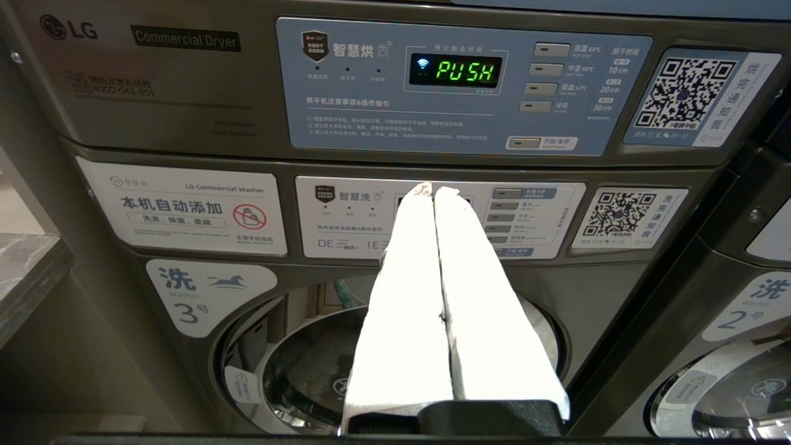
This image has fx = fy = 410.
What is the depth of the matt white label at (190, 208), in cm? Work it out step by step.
Physical span ≈ 18.6 cm
Edge pixels: (98, 200), (281, 216)
Span in pixels = sqrt((281 - 98)^2 + (216 - 200)^2) = 184 px
Depth = focal length * physical span / span in pixels = 410 * 18.6 / 184 = 41.4 cm
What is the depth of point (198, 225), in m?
0.419
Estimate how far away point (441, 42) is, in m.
0.297
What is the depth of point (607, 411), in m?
0.781
